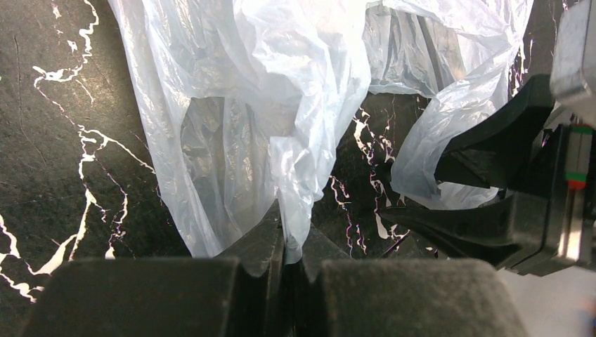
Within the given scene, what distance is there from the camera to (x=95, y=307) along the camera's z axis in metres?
0.030

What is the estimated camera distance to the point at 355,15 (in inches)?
5.67

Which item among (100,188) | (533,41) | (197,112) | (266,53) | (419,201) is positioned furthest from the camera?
(533,41)

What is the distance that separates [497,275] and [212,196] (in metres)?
0.158

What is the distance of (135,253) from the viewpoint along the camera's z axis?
15.7 cm

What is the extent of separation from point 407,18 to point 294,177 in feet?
0.662

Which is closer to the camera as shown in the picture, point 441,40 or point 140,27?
point 140,27

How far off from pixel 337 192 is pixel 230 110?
98 millimetres

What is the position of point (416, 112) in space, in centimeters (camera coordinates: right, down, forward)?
(10.7, -5.1, 26.2)

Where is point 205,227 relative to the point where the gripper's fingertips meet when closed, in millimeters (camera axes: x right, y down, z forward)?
(-47, 14, 24)

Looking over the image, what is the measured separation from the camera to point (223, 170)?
0.177 m

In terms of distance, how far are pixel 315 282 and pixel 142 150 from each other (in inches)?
5.60

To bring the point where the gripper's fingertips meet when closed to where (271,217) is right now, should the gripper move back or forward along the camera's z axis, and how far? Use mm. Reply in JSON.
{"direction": "back", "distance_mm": 33}

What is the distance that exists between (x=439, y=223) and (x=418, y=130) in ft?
0.227

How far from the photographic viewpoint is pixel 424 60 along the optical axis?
9.87 inches

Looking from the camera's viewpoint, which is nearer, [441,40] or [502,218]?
[502,218]

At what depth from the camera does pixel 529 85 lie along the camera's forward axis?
0.482 ft

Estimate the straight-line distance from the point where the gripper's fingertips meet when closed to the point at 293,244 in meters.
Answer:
0.052

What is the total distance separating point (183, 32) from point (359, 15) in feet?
0.298

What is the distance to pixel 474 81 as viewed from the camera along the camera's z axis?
0.721ft

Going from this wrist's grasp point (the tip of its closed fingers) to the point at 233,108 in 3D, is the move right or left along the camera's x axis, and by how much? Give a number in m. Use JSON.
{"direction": "left", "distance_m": 0.031}

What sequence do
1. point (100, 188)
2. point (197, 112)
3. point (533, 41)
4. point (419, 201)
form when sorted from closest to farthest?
point (100, 188)
point (197, 112)
point (419, 201)
point (533, 41)

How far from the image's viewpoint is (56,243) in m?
0.140

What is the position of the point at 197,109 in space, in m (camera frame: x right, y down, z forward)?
(-0.053, -0.034, 0.167)

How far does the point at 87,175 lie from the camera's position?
0.144 meters

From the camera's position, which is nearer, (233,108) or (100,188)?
(100,188)

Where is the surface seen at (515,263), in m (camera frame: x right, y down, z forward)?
(0.112, 0.047, 0.151)
